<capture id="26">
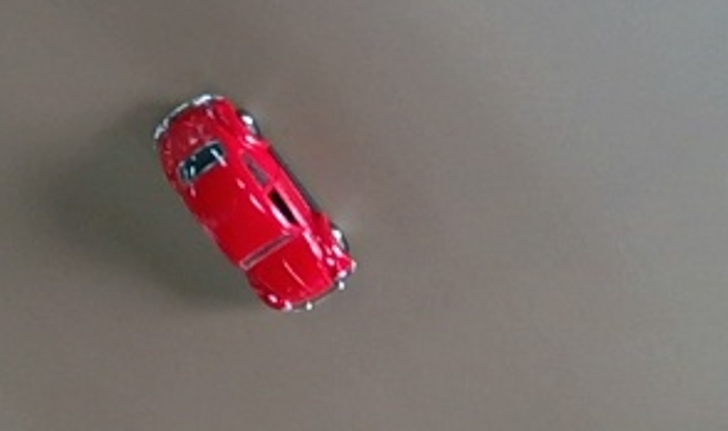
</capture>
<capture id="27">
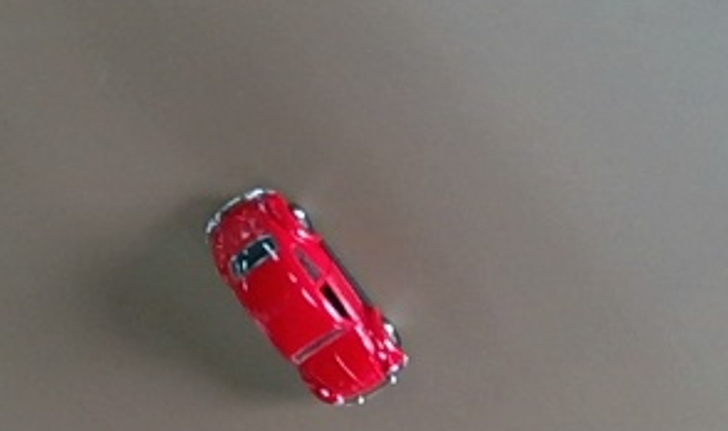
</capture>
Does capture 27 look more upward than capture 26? yes
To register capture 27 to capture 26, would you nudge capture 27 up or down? up
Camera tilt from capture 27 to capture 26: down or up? down
